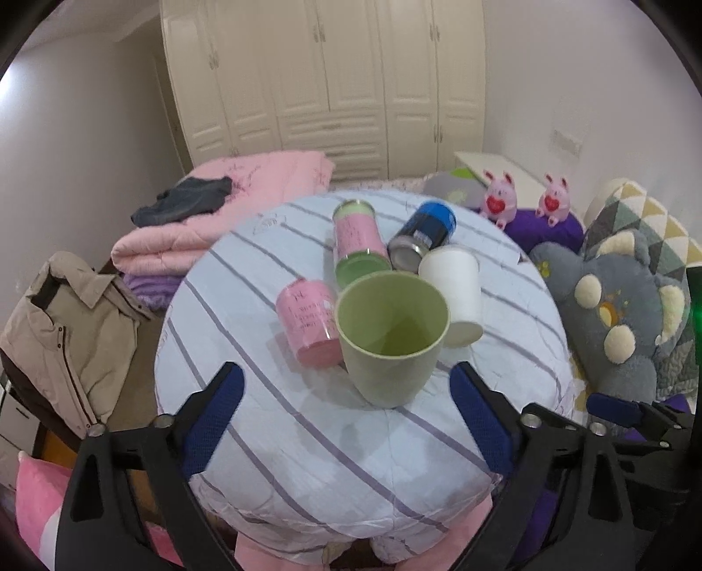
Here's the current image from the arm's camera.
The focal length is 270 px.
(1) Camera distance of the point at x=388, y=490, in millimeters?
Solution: 167 millimeters.
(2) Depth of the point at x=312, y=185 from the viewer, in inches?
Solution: 45.0 inches.
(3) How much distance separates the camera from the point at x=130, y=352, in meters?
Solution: I'd estimate 0.630 meters.
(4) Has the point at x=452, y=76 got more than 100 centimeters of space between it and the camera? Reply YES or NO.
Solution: YES.
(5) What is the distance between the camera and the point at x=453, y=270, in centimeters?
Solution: The camera is 25.4 centimeters from the point at x=453, y=270.
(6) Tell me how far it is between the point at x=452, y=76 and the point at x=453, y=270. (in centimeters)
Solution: approx 197.9 centimeters
